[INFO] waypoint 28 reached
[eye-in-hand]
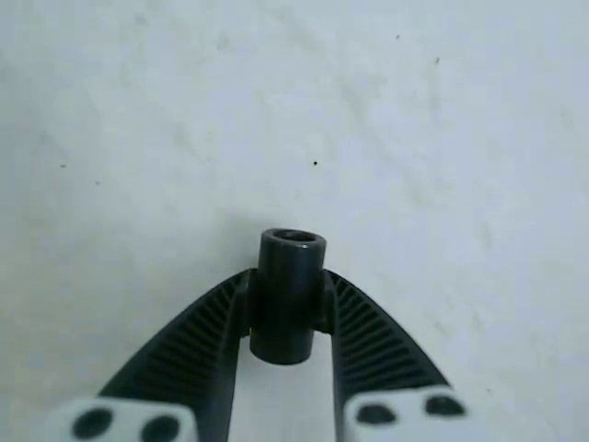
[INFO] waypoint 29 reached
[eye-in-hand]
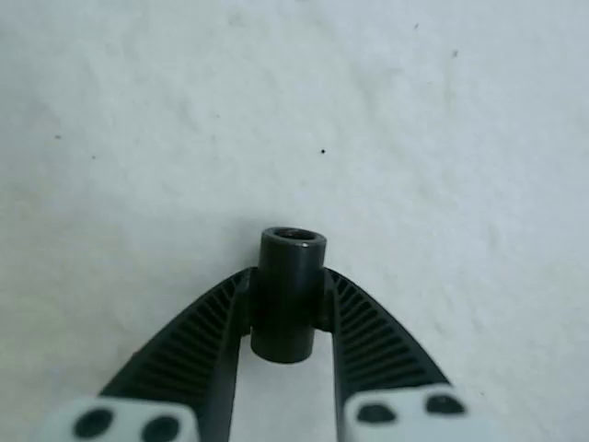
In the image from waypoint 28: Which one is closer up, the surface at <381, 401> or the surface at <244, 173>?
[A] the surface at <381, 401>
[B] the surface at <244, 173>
[A] the surface at <381, 401>
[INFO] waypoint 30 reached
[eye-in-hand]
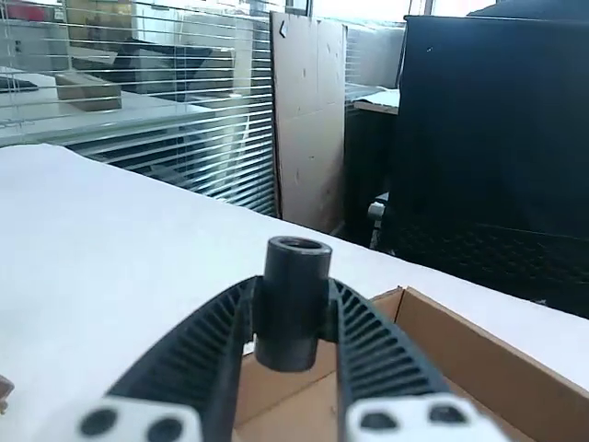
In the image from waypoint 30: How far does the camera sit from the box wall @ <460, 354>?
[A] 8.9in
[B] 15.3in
[A] 8.9in
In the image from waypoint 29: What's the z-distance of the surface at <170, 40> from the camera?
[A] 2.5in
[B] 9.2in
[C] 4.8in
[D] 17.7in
[C] 4.8in
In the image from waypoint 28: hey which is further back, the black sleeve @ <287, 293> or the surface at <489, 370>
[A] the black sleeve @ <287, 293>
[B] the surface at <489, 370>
[B] the surface at <489, 370>
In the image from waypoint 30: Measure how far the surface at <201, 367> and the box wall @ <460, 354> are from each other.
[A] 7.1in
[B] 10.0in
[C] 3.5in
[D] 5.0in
[A] 7.1in
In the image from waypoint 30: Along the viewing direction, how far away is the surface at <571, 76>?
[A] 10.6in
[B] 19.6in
[B] 19.6in
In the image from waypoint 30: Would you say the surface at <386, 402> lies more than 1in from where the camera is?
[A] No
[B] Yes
[B] Yes
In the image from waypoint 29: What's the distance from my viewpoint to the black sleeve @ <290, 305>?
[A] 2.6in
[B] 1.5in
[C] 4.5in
[C] 4.5in
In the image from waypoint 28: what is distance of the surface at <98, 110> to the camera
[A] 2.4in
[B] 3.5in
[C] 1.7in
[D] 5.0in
[D] 5.0in
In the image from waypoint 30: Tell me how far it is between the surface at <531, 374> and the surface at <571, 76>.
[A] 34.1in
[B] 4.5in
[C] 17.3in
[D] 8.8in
[C] 17.3in
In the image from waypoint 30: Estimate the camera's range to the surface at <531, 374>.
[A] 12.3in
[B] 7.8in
[B] 7.8in
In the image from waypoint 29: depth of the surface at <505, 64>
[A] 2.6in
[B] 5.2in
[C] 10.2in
[B] 5.2in
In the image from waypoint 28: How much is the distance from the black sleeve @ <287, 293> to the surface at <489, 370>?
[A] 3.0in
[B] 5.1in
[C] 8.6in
[A] 3.0in
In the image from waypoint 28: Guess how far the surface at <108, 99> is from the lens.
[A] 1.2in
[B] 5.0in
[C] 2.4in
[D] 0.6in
[B] 5.0in
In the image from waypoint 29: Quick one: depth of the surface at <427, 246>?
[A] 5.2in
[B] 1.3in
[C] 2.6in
[A] 5.2in
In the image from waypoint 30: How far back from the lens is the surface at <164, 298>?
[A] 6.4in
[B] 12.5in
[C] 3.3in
[B] 12.5in
